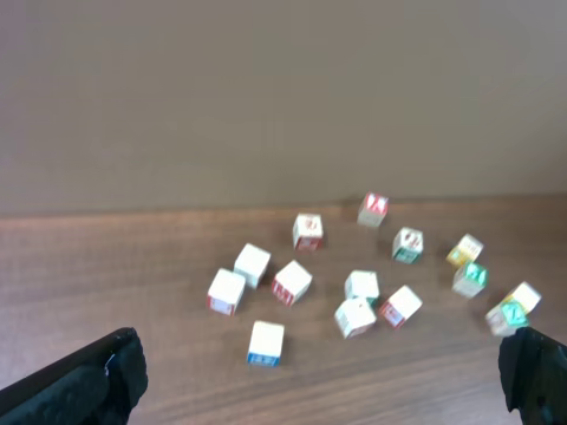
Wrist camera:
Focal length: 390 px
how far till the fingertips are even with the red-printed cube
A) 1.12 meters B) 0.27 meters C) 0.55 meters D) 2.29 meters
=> B
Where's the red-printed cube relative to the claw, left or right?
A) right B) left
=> A
